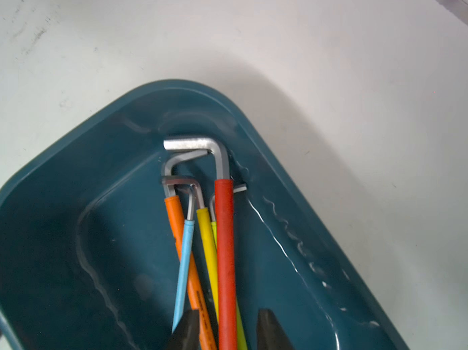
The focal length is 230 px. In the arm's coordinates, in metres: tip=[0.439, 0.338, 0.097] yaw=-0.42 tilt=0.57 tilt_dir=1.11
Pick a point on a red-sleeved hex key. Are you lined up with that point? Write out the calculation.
Red-sleeved hex key: at (226, 255)
Where the gripper would land: (222, 283)
Gap right in the picture: about 0.003 m
Gap up in the picture: about 0.018 m
Picture right, in the arm's axes = (cos(yaw), sin(yaw)) = (cos(-0.42), sin(-0.42)) = (0.913, -0.408)
Picture up, in the arm's axes = (-sin(yaw), cos(yaw)) = (0.408, 0.913)
Move = gap right * picture right + gap up * picture up = 0.003 * (0.913, -0.408) + 0.018 * (0.408, 0.913) = (0.010, 0.015) m
Target = tip + move = (0.439, 0.338) + (0.010, 0.015) = (0.449, 0.353) m
Length of the move = sqrt(0.010^2 + 0.015^2) = 0.018 m
Lined up (within 0.02 m)? 0.018 < 0.02, so yes
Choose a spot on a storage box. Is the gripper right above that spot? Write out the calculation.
Storage box: at (39, 238)
Where the gripper would land: (222, 283)
Gap right in the picture: about -0.118 m
Gap up in the picture: about 0.028 m
Picture right, in the arm's axes = (cos(yaw), sin(yaw)) = (cos(-0.42), sin(-0.42)) = (0.913, -0.408)
Picture up, in the arm's axes = (-sin(yaw), cos(yaw)) = (0.408, 0.913)
Move = gap right * picture right + gap up * picture up = -0.118 * (0.913, -0.408) + 0.028 * (0.408, 0.913) = (-0.096, 0.074) m
Target = tip + move = (0.439, 0.338) + (-0.096, 0.074) = (0.343, 0.412) m
Length of the move = sqrt((-0.096)^2 + 0.074^2) = 0.121 m
Lined up (within 0.02 m)? 0.121 >= 0.02, so no
